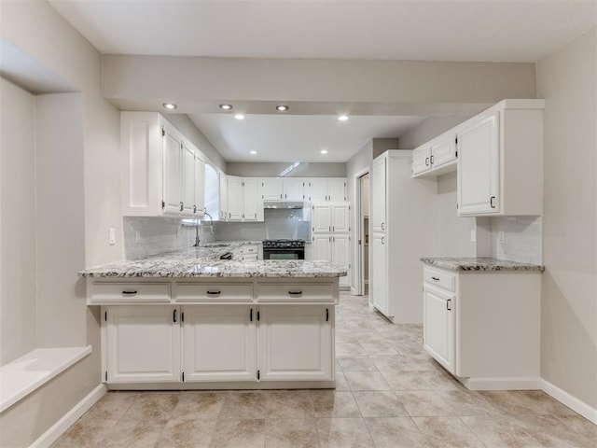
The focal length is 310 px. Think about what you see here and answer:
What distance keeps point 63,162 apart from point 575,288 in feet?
11.8

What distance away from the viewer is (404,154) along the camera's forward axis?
3871 millimetres

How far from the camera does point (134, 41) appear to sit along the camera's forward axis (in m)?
2.15

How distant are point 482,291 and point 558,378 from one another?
0.77m

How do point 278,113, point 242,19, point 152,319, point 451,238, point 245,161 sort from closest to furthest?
point 242,19
point 152,319
point 278,113
point 451,238
point 245,161

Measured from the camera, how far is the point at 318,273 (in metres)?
2.10

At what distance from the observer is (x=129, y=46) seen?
2213 millimetres

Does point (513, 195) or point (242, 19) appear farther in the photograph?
point (513, 195)

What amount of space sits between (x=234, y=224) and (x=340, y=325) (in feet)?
11.0

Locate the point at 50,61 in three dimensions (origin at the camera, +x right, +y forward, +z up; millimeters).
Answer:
(-1462, 1802, 961)

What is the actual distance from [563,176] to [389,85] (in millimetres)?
1410

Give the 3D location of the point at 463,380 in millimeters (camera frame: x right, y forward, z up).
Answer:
(1301, 2412, -1235)

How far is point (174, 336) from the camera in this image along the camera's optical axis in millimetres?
2250

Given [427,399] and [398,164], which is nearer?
[427,399]

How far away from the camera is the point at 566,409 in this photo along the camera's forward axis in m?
2.09

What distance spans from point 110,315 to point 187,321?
1.84 ft

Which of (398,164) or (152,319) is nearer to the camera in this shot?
(152,319)

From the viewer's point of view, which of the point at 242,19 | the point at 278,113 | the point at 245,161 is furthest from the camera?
the point at 245,161

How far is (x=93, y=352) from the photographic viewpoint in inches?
85.6

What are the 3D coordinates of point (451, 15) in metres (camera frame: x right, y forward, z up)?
(0.94, 1.87, 1.28)

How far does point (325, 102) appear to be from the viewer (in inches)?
94.3

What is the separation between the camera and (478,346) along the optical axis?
235cm

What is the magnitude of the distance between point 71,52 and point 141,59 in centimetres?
47
